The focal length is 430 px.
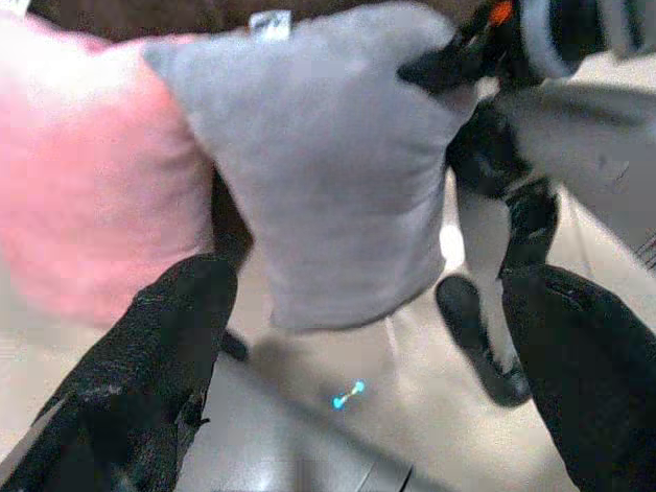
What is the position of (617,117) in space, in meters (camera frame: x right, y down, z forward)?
(0.181, -0.080, 0.264)

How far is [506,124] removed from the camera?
1.162 feet

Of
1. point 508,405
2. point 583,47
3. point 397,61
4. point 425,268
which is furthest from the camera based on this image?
point 508,405

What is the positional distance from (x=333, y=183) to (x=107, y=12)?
9.18 inches

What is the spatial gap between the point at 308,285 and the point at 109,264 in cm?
19.9

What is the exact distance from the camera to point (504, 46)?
278 millimetres

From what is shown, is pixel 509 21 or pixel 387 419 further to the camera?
pixel 387 419

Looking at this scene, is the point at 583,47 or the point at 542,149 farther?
the point at 542,149

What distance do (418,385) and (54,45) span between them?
0.57 m

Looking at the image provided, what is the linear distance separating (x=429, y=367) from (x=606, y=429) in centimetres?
58.3

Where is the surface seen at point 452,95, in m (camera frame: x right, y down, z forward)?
(0.091, -0.110, 0.311)

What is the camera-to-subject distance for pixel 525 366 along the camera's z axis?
9.4cm

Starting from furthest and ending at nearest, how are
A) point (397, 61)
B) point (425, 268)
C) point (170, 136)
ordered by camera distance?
point (425, 268) → point (170, 136) → point (397, 61)

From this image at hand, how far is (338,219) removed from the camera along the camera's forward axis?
377 millimetres

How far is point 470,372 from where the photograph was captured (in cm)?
62.2

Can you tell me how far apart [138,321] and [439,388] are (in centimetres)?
60.6

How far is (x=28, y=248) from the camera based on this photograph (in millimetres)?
410

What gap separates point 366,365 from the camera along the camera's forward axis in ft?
2.03

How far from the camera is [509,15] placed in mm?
263

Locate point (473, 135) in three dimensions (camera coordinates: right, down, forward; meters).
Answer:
(0.131, -0.099, 0.382)

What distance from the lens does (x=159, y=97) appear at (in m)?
0.33

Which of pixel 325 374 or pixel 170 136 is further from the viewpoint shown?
pixel 325 374

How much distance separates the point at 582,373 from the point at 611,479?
0.02 meters
